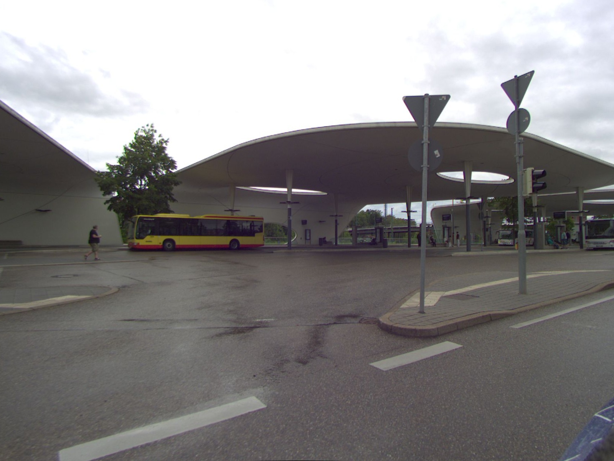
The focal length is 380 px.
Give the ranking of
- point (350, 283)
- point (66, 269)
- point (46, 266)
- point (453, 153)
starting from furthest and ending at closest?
1. point (453, 153)
2. point (46, 266)
3. point (66, 269)
4. point (350, 283)

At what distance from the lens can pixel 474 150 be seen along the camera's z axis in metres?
26.3

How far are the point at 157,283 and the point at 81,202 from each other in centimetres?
3602

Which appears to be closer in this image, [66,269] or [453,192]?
[66,269]

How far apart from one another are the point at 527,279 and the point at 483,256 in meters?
11.9

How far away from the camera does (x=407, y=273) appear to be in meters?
13.2

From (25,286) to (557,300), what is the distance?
1289cm

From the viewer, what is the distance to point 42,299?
313 inches

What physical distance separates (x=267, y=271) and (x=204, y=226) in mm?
22800

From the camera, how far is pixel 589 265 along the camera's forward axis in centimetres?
1531

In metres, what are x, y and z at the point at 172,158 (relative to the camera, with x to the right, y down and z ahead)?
(-12.55, -6.47, 35.15)

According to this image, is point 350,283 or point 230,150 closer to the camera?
point 350,283

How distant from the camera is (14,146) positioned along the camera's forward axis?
24707mm

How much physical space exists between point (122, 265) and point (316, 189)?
30455 mm

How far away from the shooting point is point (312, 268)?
15.5 meters

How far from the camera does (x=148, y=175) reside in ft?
109

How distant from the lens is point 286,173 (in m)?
31.8

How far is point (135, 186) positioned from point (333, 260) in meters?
20.8

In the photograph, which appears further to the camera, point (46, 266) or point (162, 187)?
point (162, 187)

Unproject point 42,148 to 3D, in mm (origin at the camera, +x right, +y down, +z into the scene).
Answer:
(-18417, -5485, 26164)

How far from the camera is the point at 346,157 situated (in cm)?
2782

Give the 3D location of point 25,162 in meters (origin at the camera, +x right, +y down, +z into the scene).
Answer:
(-21.54, -5.03, 28.80)

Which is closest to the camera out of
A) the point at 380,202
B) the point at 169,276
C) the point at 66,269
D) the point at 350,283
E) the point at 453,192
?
the point at 350,283
